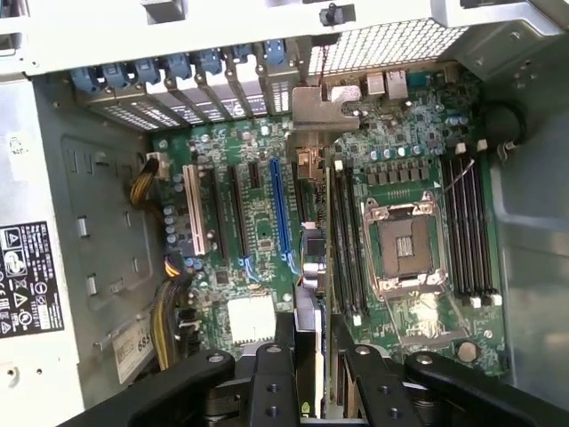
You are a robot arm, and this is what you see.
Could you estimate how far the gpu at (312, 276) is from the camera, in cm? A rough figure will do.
14 cm
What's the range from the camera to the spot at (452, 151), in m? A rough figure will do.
0.33 m
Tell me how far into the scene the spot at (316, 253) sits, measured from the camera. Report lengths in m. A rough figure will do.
0.14 m
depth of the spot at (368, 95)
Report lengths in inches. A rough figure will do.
12 in
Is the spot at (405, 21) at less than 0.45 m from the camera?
yes
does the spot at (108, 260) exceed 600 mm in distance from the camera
no
